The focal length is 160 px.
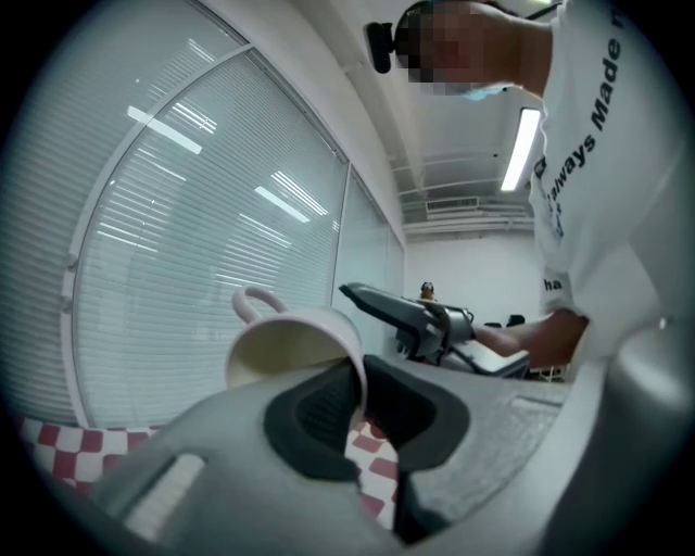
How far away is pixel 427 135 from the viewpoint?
1.700 metres

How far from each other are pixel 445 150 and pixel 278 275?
2.750 metres

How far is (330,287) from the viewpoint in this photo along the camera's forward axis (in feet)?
3.261

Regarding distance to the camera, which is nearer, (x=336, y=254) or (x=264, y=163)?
(x=264, y=163)

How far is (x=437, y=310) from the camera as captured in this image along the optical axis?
6.20 inches

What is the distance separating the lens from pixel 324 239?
3.114 feet

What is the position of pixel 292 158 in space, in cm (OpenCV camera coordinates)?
(-32.1, -61.7, 71.6)

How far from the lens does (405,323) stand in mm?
146

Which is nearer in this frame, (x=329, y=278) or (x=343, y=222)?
(x=329, y=278)

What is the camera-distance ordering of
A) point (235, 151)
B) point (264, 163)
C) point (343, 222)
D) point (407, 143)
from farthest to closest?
point (407, 143)
point (343, 222)
point (264, 163)
point (235, 151)

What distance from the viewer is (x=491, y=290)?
244.7cm

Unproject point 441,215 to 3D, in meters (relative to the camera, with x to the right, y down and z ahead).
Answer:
(1.517, -1.055, 2.564)

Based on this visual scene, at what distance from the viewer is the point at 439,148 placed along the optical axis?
6.081 ft

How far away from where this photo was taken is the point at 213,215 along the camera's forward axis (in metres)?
0.428

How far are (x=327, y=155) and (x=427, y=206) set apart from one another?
6.737 ft

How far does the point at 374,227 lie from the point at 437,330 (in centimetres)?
163.8

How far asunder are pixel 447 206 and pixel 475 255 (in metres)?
1.084
